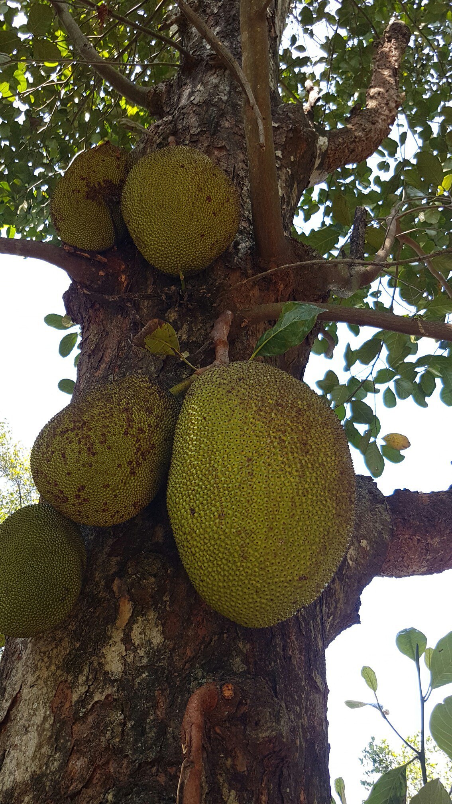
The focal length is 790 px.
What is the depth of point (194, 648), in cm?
101.5
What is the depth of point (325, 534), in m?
1.00
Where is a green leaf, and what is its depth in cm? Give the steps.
Location: (288, 329)
Edges: (251, 359), (314, 305)
Apparent size = sqrt((314 - 251)^2 + (359 - 305)^2) = 83 px
Physical size ≈ 12.0 cm
Depth = focal length * physical size / apparent size = 790 * 12.0 / 83 = 114.2 cm
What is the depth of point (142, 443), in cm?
110.1
